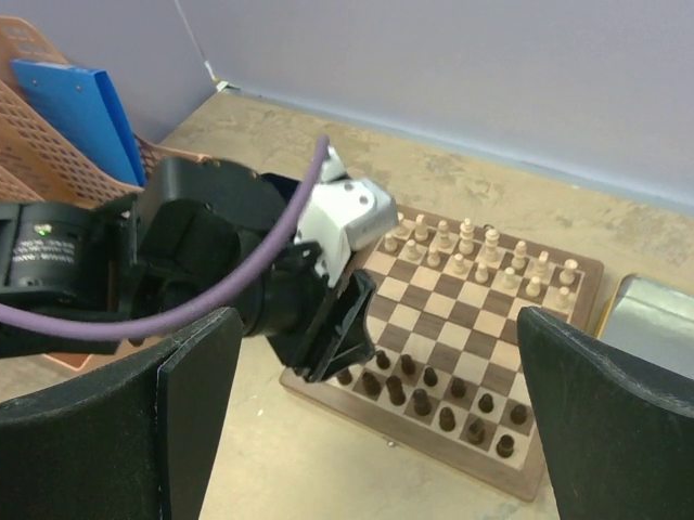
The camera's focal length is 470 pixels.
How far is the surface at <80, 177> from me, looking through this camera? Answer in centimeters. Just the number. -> 70.5
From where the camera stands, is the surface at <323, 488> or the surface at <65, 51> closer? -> surface at <323, 488>
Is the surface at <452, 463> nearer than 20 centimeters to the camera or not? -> No.
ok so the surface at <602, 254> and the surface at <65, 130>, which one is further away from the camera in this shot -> surface at <65, 130>
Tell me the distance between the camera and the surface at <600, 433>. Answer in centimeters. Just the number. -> 8.9
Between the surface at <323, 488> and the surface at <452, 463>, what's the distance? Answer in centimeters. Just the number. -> 13.6
